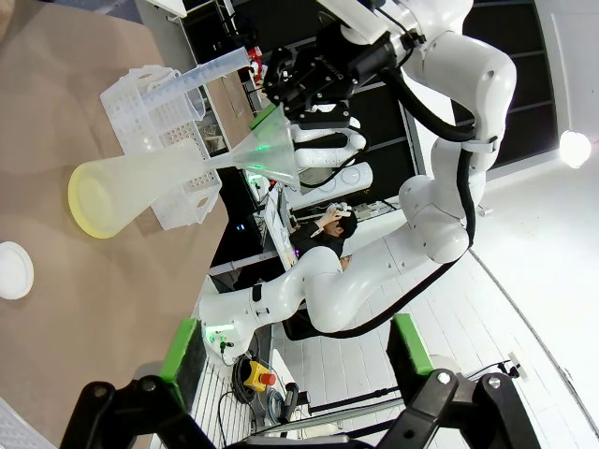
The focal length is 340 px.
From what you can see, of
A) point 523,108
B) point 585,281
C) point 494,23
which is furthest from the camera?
point 523,108

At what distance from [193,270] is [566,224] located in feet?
14.390

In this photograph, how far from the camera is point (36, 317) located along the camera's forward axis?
253 mm

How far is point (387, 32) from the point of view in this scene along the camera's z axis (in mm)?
306

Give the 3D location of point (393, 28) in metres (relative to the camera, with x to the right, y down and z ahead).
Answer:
(0.104, -0.221, 0.315)

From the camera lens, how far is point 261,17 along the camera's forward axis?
150.00 inches

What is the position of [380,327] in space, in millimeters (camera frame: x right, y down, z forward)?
(829, 977, 3246)

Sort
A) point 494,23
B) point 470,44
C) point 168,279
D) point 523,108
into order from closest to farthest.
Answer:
1. point 470,44
2. point 168,279
3. point 494,23
4. point 523,108

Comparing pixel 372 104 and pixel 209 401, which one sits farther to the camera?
pixel 372 104

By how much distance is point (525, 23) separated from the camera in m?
3.526

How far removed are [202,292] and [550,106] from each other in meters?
5.854

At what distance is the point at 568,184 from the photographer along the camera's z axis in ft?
12.509

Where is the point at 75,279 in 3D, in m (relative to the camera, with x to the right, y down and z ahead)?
(-0.255, 0.056, 0.328)

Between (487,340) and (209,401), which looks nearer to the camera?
(209,401)

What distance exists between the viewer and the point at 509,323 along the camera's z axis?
2.619 metres

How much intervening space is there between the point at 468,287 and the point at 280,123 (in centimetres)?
344.9

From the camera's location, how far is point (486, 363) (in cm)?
240.4

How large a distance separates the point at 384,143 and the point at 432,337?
9.270 feet

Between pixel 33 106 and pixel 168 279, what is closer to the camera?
pixel 33 106

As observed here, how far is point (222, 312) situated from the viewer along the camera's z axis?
2.799ft

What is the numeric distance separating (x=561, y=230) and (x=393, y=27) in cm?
424.3

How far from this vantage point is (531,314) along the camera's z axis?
2.572 metres

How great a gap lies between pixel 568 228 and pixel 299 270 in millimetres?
4000
